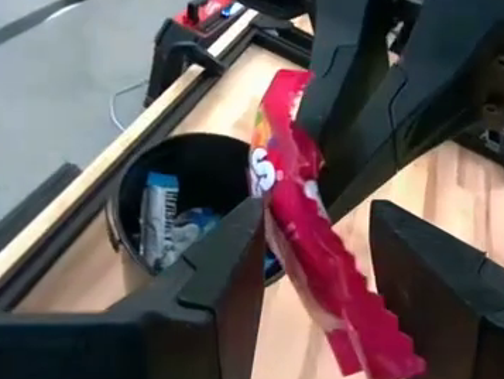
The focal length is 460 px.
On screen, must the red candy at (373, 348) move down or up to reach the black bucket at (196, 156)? up
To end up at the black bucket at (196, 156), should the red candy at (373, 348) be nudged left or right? left
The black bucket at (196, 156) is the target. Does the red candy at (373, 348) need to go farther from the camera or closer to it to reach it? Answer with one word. farther
